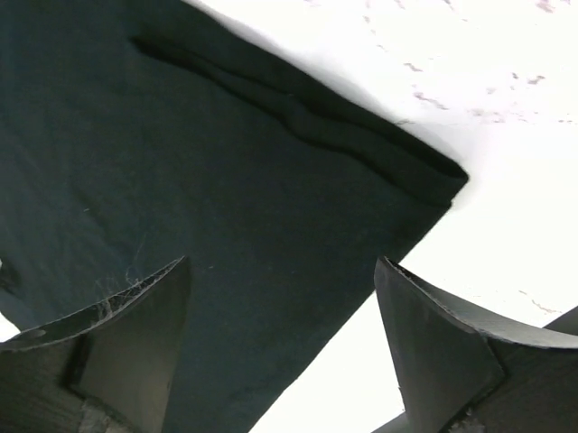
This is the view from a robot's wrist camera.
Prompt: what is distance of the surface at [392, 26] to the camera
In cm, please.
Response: 12.8 cm

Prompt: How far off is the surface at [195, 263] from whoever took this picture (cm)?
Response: 26.0 cm

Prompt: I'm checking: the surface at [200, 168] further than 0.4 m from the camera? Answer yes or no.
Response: no

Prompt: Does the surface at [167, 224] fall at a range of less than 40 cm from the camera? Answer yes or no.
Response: yes

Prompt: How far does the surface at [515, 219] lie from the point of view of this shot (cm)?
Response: 14.4 cm

